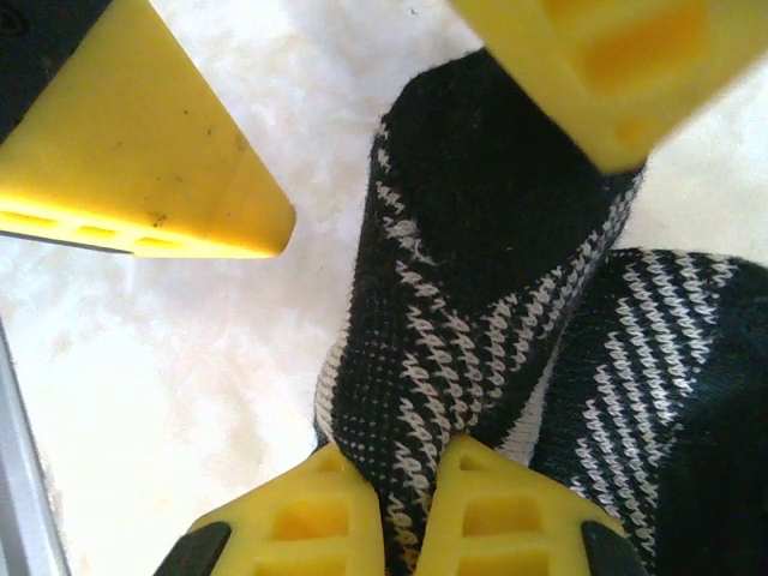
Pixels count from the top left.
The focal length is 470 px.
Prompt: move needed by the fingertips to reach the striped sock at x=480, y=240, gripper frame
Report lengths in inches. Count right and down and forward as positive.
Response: [0.6, -1.8, 0.3]

